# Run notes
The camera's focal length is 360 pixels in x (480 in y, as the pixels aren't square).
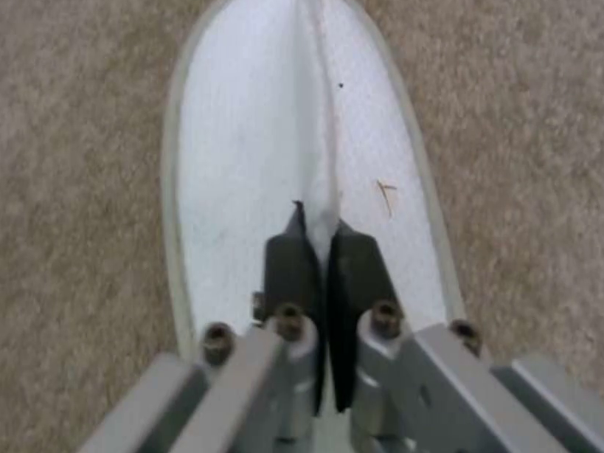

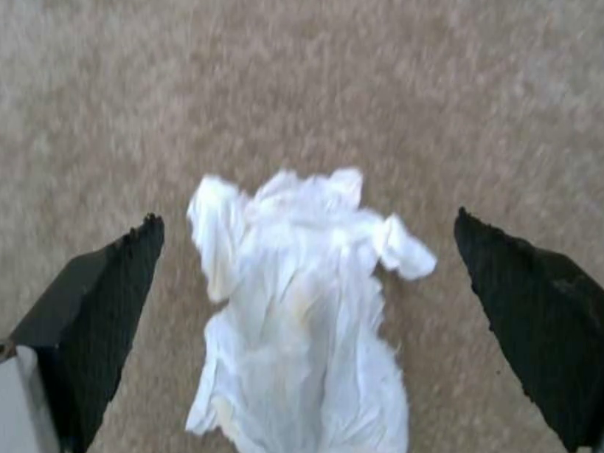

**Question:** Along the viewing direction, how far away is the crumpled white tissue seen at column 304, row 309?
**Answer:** 148 millimeters

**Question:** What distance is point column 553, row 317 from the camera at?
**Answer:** 86 millimeters

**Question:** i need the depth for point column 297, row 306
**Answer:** 149 millimeters

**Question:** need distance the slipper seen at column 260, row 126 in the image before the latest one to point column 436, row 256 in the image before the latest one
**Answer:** 90 millimeters

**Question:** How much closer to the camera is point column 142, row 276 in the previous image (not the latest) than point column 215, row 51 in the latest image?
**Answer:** 56 millimeters

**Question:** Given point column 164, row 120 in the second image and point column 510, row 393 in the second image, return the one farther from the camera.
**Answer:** Point column 164, row 120 in the second image

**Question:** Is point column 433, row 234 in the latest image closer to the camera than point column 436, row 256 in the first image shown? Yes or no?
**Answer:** No

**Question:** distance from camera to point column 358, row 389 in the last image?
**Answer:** 146 millimeters

